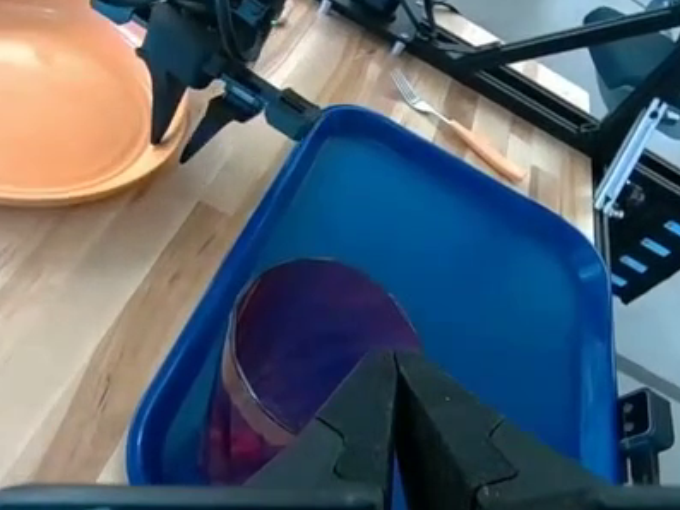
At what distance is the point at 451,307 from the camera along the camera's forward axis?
509 mm

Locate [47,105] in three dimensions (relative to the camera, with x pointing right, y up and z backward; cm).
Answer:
(-24.2, 12.3, -46.3)

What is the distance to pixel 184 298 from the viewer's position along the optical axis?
410 millimetres

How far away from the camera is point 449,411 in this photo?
0.250 feet

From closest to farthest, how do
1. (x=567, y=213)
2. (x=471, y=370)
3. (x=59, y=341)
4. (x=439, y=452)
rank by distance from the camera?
(x=439, y=452) → (x=59, y=341) → (x=471, y=370) → (x=567, y=213)

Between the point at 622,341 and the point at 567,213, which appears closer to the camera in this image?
the point at 567,213

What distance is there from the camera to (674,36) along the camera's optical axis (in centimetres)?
74.5

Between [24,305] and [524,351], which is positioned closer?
[24,305]

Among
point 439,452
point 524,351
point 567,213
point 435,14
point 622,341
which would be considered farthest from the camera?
point 622,341

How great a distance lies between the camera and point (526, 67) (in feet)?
2.815

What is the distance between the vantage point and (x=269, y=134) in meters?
0.549

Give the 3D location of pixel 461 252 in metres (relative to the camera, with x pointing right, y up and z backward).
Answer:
(0.123, 0.002, -0.560)

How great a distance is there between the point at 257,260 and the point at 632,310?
2.206 meters

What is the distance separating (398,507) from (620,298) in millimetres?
714

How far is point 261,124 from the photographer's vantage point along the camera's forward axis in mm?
554

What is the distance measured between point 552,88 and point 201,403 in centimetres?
73.6

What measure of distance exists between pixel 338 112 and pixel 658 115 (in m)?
0.429

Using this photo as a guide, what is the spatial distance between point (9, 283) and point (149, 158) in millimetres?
142

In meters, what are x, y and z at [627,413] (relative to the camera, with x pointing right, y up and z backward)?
(0.252, -0.139, -0.475)

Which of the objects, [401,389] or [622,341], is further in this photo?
[622,341]

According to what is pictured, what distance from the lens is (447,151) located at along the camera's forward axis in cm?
65.5

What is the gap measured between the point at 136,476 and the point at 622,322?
2.244m

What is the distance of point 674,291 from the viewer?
244.8 centimetres
